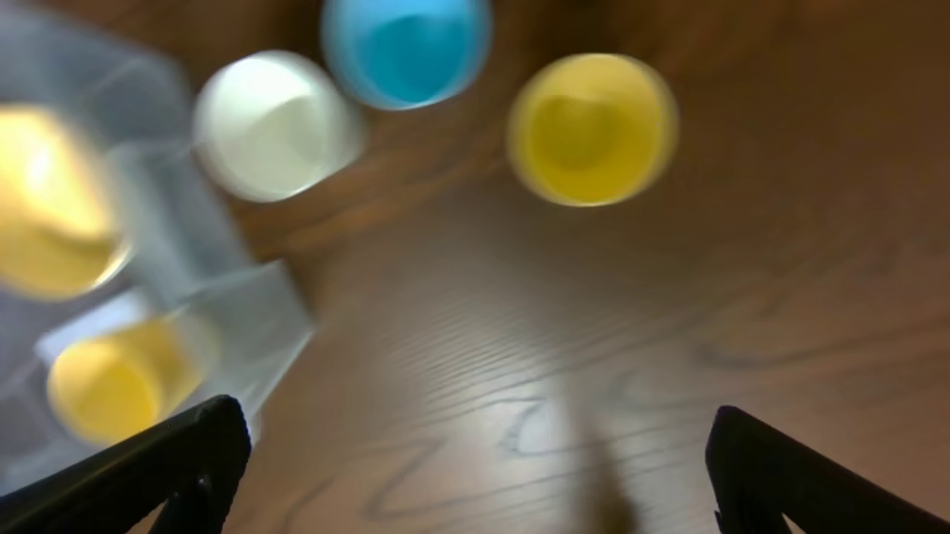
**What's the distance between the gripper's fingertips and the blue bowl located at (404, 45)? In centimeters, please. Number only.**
24.7

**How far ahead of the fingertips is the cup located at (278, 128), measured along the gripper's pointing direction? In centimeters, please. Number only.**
22.2

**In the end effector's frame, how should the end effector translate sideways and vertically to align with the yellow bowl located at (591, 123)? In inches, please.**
right by 2.8 / up by 1.1

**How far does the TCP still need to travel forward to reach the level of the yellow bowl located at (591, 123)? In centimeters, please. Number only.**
22.9

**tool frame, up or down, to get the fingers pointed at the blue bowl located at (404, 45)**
up

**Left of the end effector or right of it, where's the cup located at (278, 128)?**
left

